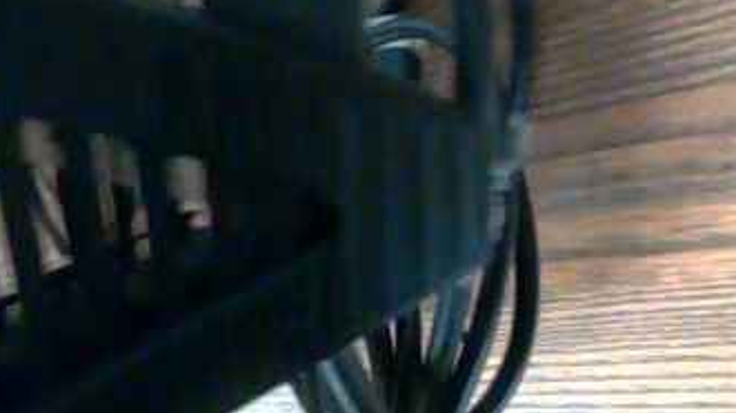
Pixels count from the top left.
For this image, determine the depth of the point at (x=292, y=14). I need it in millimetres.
62
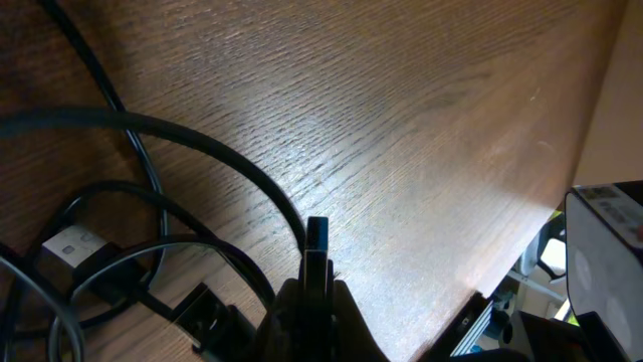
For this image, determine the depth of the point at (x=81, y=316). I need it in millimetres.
118
